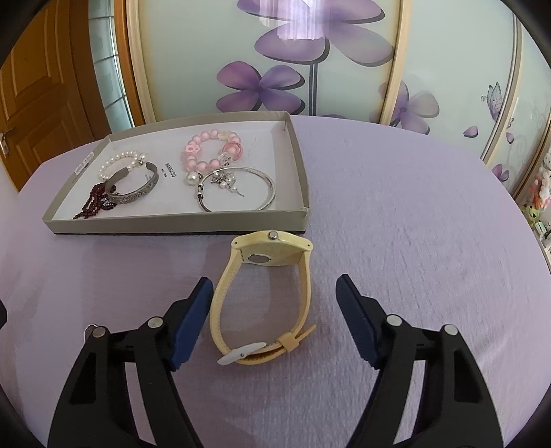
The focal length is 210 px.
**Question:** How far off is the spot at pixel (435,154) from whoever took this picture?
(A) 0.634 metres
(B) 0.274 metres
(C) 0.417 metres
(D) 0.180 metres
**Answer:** B

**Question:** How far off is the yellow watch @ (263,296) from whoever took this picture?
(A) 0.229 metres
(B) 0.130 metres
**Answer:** B

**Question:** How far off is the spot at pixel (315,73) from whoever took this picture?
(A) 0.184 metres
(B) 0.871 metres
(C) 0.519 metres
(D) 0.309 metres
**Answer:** C

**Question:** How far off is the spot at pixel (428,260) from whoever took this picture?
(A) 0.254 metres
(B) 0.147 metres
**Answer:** B

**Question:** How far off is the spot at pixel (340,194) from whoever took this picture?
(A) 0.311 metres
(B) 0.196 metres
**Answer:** B

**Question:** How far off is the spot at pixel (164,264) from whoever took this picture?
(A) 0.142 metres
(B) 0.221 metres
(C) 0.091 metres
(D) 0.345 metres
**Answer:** A

